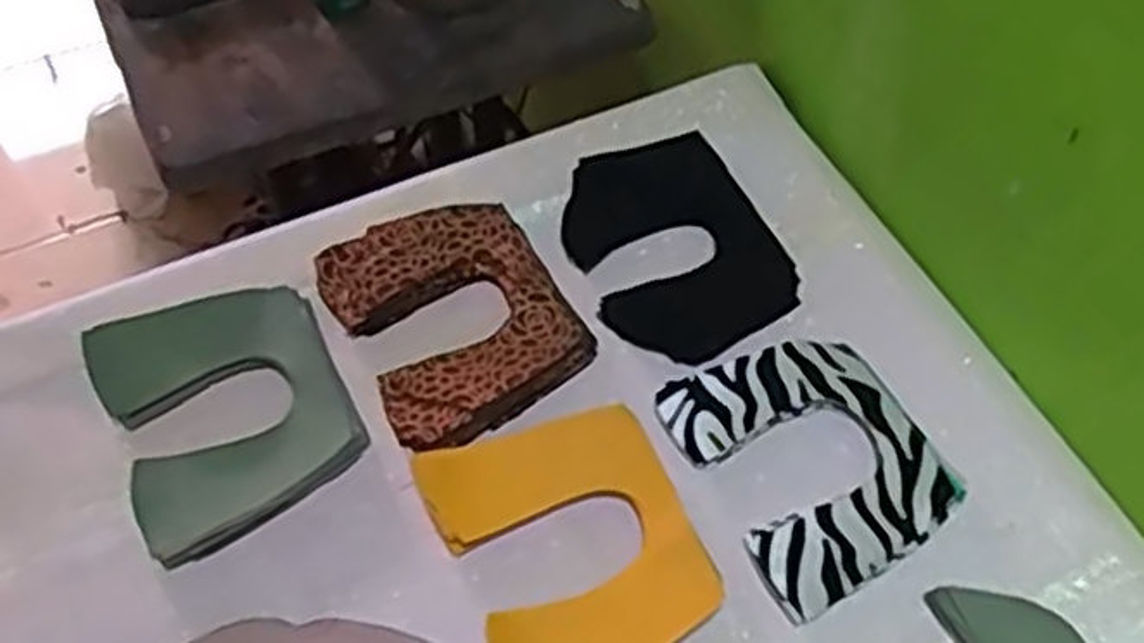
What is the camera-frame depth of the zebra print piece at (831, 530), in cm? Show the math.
Edges: (739, 356), (880, 574)
Actual span parallel to the image plane ≈ 14.7 cm
Apparent span = √((880 − 739)² + (574 − 356)²) = 260 px
Focal length ≈ 1160 px
Distance = focal length × actual span / apparent span = 1160 × 14.7 / 260 = 65.6 cm
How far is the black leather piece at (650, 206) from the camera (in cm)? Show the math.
Edges: (596, 155), (717, 356)
Actual span parallel to the image plane ≈ 15.1 cm
Apparent span = √((717 − 596)² + (356 − 155)²) = 235 px
Distance = focal length × actual span / apparent span = 1160 × 15.1 / 235 = 74.5 cm
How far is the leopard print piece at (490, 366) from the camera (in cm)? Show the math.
Edges: (385, 221), (497, 429)
Actual span parallel to the image plane ≈ 14.5 cm
Apparent span = √((497 − 385)² + (429 − 221)²) = 236 px
Distance = focal length × actual span / apparent span = 1160 × 14.5 / 236 = 71.3 cm
